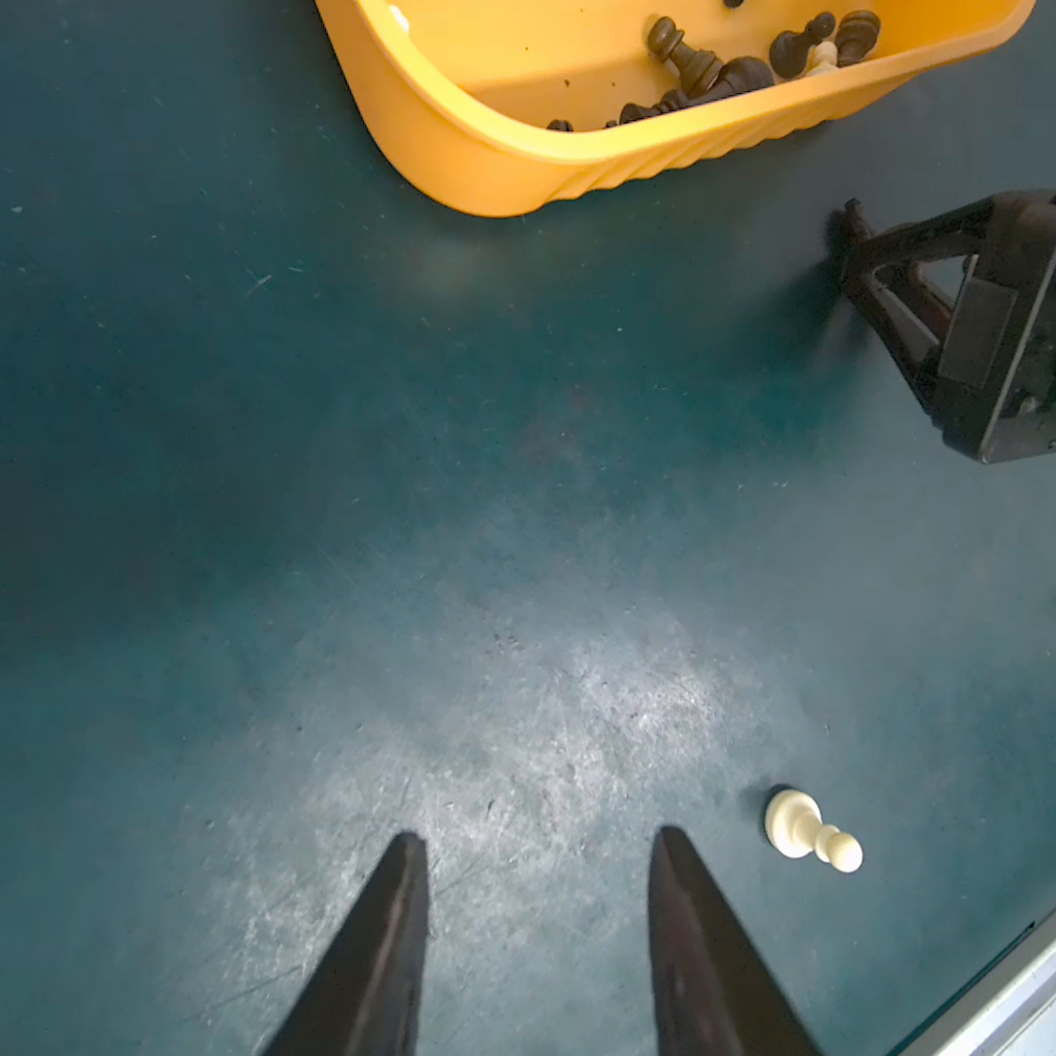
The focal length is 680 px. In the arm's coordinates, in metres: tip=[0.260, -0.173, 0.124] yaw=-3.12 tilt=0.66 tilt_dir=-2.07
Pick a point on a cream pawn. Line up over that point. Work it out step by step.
Cream pawn: at (811, 836)
Where the gripper would land: (401, 718)
Gap right in the picture ≈ 0.139 m
Gap up in the picture ≈ -0.045 m
Picture right, in the arm's axes = (cos(yaw), sin(yaw)) = (cos(-3.12), sin(-3.12)) = (-1.000, -0.022)
Picture up, in the arm's axes = (-sin(yaw), cos(yaw)) = (0.022, -1.000)
Move = gap right × picture right + gap up × picture up = 0.139 × (-1.000, -0.022) + (-0.045) × (0.022, -1.000) = (-0.140, 0.042) m
Target = tip + move = (0.260, -0.173) + (-0.140, 0.042) = (0.120, -0.131) m
Distance to move = √((-0.140)² + 0.042²) = 0.146 m
Lined up to begin with (within 0.02 m)? 0.146 ≥ 0.02, so no
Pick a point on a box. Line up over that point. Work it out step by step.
Box: at (521, 167)
Where the gripper would land: (401, 718)
Gap right in the picture ≈ 0.019 m
Gap up in the picture ≈ 0.135 m
Picture right, in the arm's axes = (cos(yaw), sin(yaw)) = (cos(-3.12), sin(-3.12)) = (-1.000, -0.022)
Picture up, in the arm's axes = (-sin(yaw), cos(yaw)) = (0.022, -1.000)
Move = gap right × picture right + gap up × picture up = 0.019 × (-1.000, -0.022) + 0.135 × (0.022, -1.000) = (-0.016, -0.135) m
Target = tip + move = (0.260, -0.173) + (-0.016, -0.135) = (0.244, -0.308) m
Distance to move = √((-0.016)² + (-0.135)²) = 0.136 m
Lined up to begin with (within 0.02 m)? 0.136 ≥ 0.02, so no
